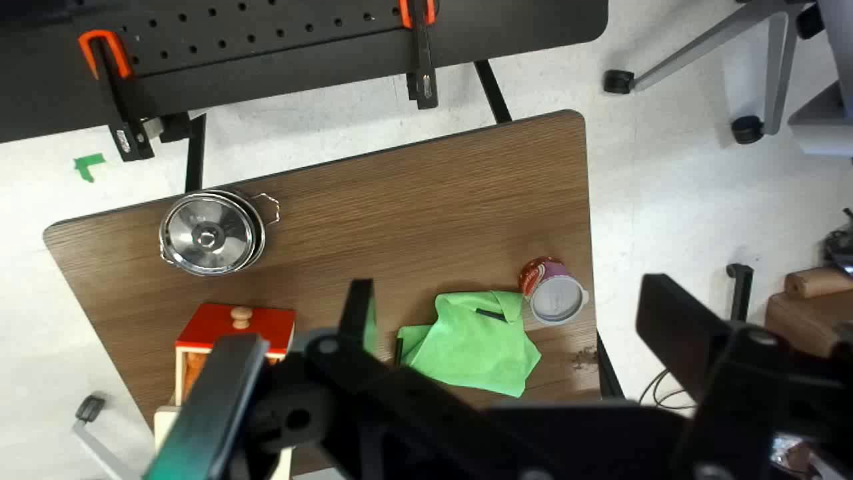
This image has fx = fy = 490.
Is the 4.6 centimeters finger gap too small to fit the lid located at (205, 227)? Answer yes or no.
Yes
in the photo, does the round knob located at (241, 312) have to go down or up to get to the lid?
Up
Picture the camera frozen in place: which way must the lid move to reach the horizontal centre of the image?
Right
